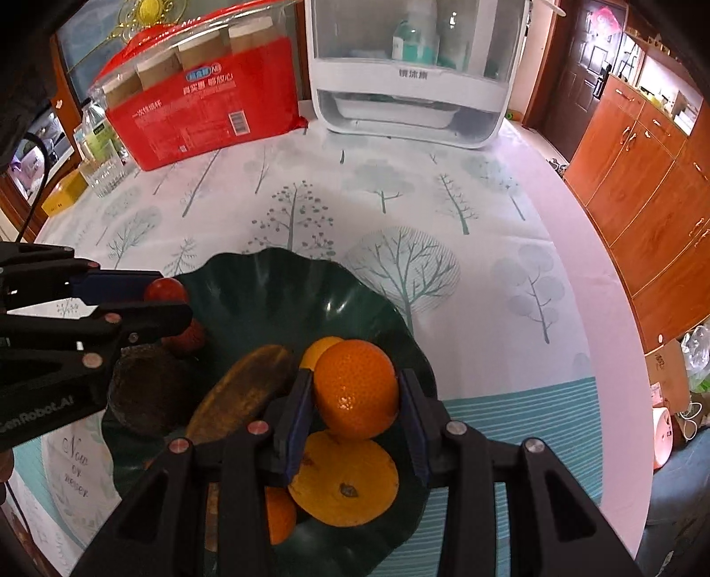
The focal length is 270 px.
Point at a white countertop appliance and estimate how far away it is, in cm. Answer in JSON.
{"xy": [413, 89], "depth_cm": 22.7}
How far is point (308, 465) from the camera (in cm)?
10.2
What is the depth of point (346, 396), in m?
0.10
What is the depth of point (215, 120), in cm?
26.8
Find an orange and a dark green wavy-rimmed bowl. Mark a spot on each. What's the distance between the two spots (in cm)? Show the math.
Orange: pixel (355, 391), depth ≈ 10.3 cm
Dark green wavy-rimmed bowl: pixel (275, 284), depth ≈ 18.6 cm
Difference across the image ≈ 7.4 cm
Depth difference = 18.6 − 10.3 = 8.3 cm
Total distance = √(difference across the image² + depth difference²) = √(7.4² + 8.3²) = 11.1 cm
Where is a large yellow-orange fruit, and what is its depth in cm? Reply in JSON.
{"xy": [346, 480], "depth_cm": 9.9}
